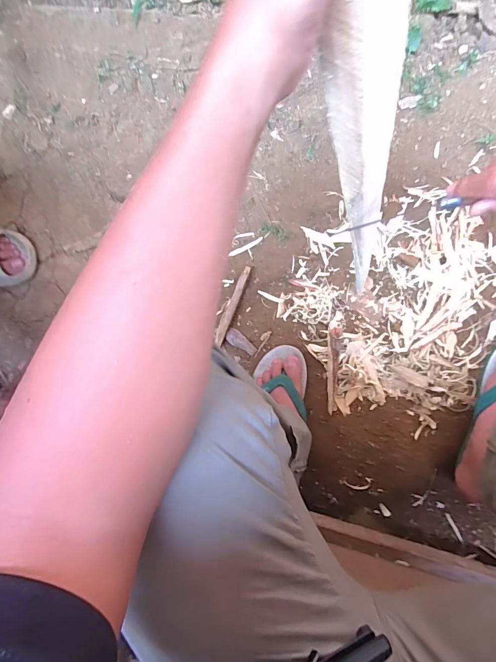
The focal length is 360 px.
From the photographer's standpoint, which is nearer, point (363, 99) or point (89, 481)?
point (89, 481)

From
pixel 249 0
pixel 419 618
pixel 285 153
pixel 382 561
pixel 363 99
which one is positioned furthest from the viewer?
pixel 285 153

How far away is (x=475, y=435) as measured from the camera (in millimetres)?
535

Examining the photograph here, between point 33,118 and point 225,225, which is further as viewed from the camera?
point 33,118

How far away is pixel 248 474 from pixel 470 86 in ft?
2.56

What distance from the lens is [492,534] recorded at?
625 mm

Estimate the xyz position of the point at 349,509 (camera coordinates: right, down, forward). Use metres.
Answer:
(0.183, 0.322, 0.646)

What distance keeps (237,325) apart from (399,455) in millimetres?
371

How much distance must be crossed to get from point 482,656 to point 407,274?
1.616ft

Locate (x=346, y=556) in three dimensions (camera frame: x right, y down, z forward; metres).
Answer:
(0.159, 0.363, 0.577)

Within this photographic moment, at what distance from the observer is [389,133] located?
0.910 ft

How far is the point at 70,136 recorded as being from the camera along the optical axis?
758mm

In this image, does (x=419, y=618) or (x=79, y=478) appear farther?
(x=419, y=618)

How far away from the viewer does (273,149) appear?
71.9 cm

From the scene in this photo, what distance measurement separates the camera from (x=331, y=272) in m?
0.66

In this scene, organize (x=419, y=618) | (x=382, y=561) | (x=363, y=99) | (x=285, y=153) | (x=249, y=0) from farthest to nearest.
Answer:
(x=285, y=153) > (x=382, y=561) > (x=419, y=618) > (x=363, y=99) > (x=249, y=0)

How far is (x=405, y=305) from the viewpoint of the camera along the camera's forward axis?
2.021 feet

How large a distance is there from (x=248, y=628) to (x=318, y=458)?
400 mm

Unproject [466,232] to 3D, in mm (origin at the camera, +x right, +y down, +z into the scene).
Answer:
(362, -164, 594)

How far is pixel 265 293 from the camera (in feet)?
2.29

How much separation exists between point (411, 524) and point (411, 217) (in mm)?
544

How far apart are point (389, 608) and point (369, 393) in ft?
1.03

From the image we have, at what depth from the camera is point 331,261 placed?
2.164ft
